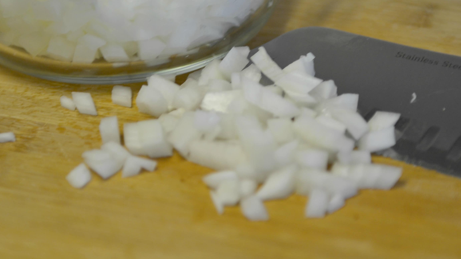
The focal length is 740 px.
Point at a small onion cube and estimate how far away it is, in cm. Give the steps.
Position in the image: (322, 135)
Endpoints: (293, 123), (353, 148)
Size in the image = √((353 − 293)² + (148 − 123)²) = 65 px
Real size ≈ 2.6 cm
Distance = focal length × real size ÷ size in the image = 740 × 2.6 ÷ 65 = 29.6 cm
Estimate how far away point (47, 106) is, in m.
0.340
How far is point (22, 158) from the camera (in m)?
0.310
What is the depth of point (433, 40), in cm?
39.6
